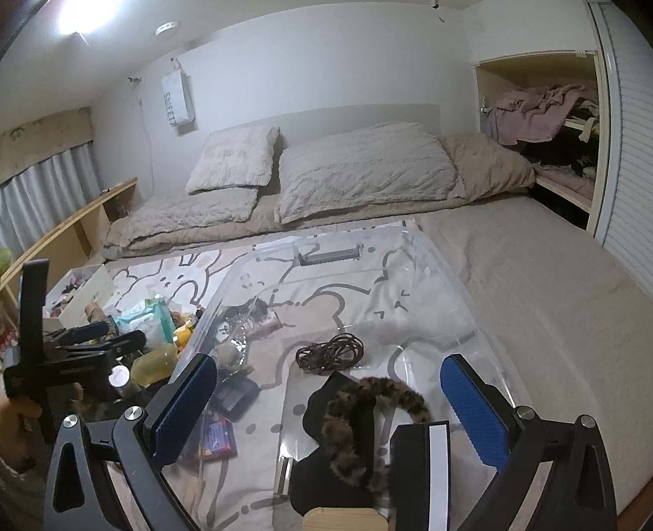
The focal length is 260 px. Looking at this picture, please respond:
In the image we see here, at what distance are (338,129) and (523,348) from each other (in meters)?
1.16

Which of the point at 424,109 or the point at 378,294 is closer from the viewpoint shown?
the point at 378,294

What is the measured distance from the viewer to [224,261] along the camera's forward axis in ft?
2.61

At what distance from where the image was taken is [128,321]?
483 millimetres

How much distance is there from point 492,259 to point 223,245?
856 millimetres

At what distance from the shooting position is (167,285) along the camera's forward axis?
29.30 inches

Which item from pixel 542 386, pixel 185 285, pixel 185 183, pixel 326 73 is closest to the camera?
pixel 542 386

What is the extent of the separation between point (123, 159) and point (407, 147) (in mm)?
1577

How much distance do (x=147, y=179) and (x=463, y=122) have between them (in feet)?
5.85

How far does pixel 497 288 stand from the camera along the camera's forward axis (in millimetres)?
481

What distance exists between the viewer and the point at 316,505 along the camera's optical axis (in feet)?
0.67

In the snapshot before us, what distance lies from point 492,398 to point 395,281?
51.4cm

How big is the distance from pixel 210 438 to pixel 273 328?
261 mm

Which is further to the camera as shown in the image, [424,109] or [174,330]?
[424,109]

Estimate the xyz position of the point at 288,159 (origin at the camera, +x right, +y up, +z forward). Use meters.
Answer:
(-0.163, 0.453, 1.060)

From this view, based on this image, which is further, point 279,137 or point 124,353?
point 279,137

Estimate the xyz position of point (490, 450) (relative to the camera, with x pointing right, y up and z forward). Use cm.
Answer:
(5.2, -5.8, 5.7)

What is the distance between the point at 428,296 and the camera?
1.674 ft

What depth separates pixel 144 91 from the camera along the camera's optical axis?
95.9 centimetres

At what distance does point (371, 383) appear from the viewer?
326 mm

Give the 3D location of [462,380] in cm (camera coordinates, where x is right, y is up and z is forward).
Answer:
(5.2, -4.3, 8.4)

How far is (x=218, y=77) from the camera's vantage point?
0.98 meters

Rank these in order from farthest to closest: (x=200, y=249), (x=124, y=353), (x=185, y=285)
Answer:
(x=200, y=249), (x=185, y=285), (x=124, y=353)
